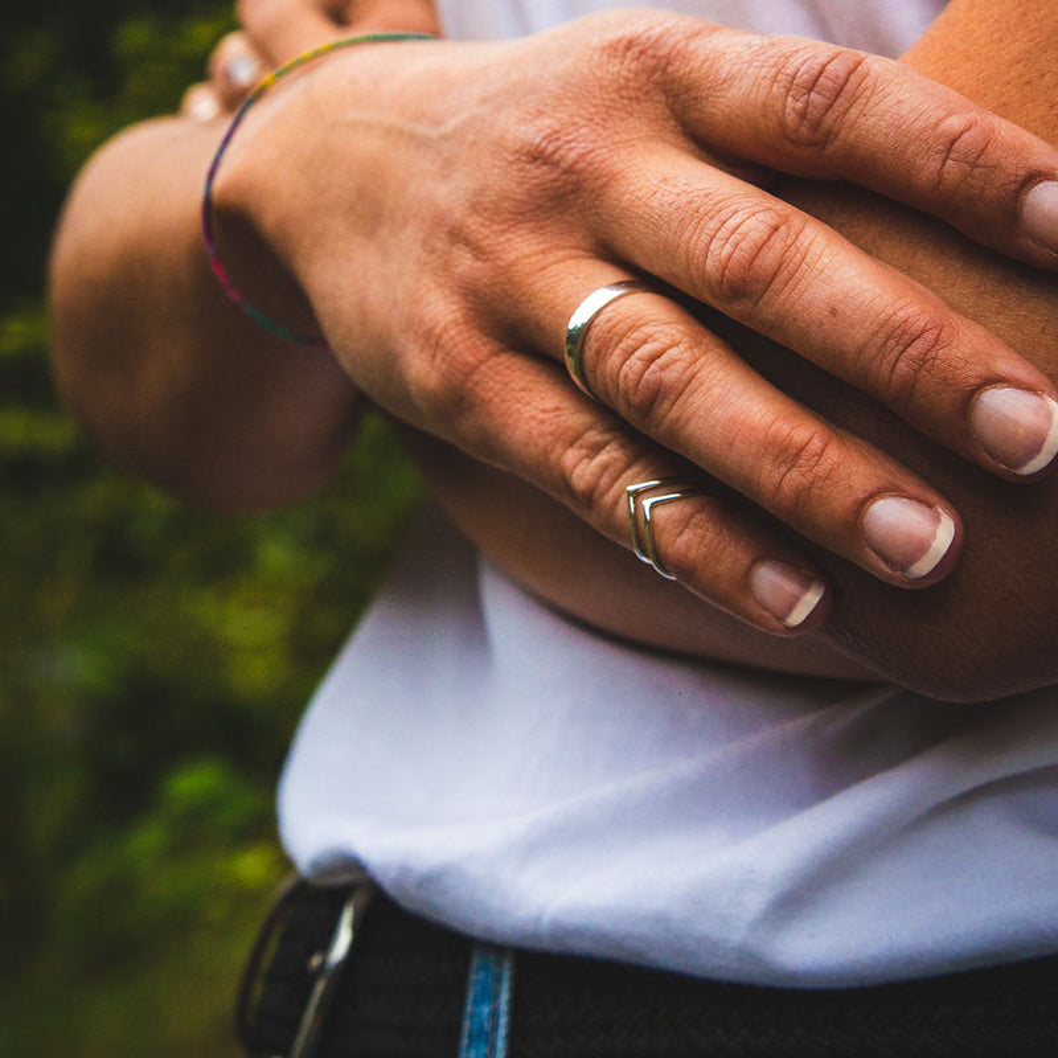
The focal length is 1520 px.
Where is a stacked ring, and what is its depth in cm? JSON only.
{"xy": [646, 508], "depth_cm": 23.4}
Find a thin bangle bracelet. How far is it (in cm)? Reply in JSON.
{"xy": [224, 147], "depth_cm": 32.7}
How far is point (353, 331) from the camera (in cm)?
28.0
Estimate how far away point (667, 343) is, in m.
0.227
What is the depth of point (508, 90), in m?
0.254
